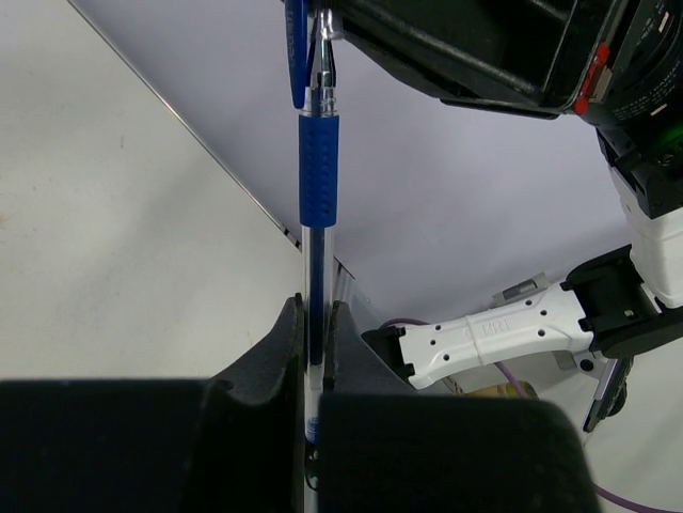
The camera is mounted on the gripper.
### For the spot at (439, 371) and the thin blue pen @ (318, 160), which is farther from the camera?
The spot at (439, 371)

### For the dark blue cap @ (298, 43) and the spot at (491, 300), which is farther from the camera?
The spot at (491, 300)

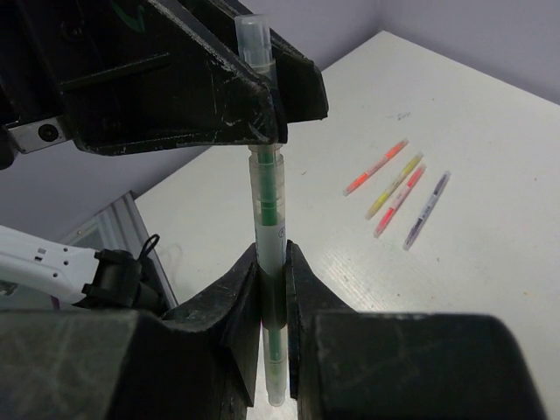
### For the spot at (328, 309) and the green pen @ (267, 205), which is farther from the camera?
The green pen @ (267, 205)

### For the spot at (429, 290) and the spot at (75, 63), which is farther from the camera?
The spot at (429, 290)

